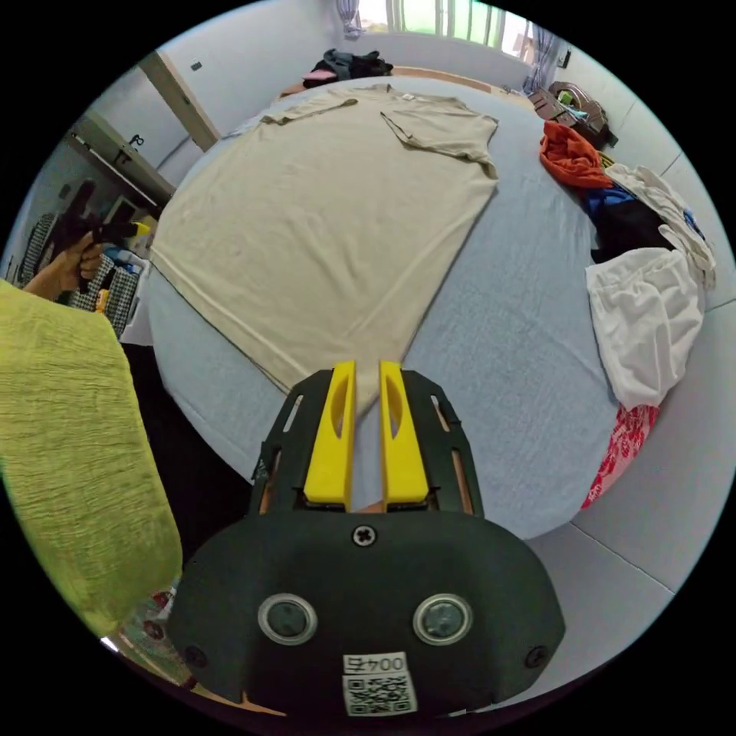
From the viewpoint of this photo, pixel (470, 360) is 0.245 meters away.
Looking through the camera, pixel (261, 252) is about 0.277 meters away.
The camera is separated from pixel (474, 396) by 0.242 meters.
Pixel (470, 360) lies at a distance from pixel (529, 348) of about 0.094 meters.
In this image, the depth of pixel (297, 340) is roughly 0.259 meters.
